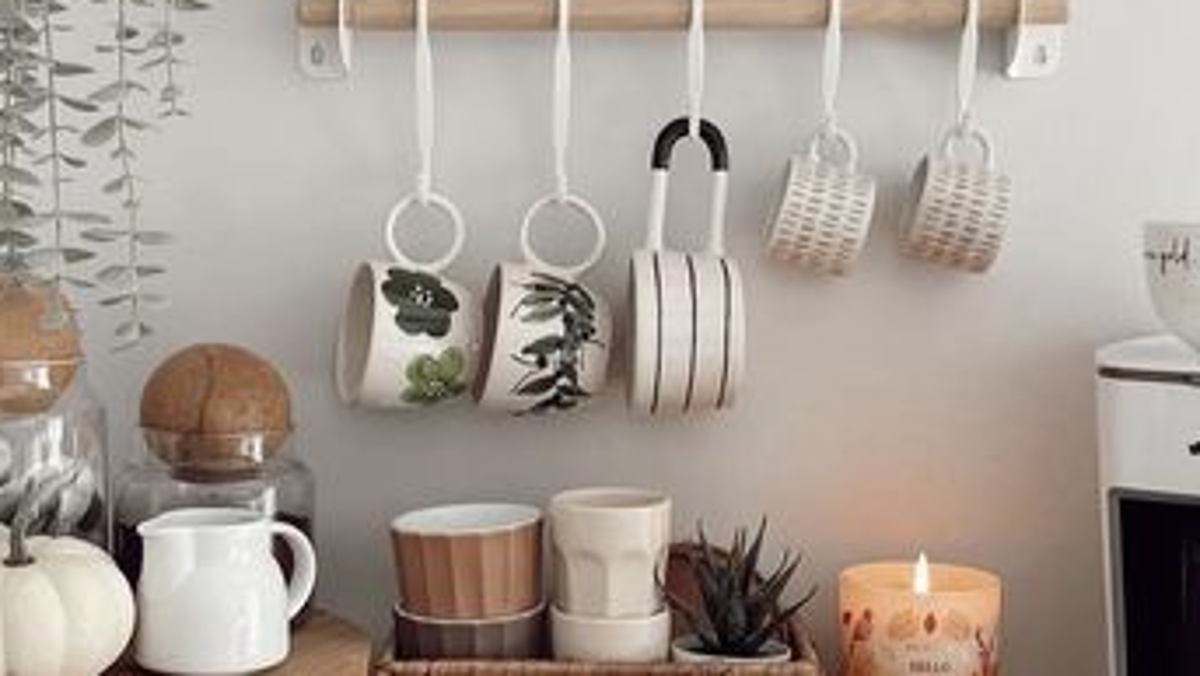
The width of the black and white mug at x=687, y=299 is 0.06 m.
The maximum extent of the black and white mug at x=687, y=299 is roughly 0.15 m.
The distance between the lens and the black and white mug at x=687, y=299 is 1.58 m.
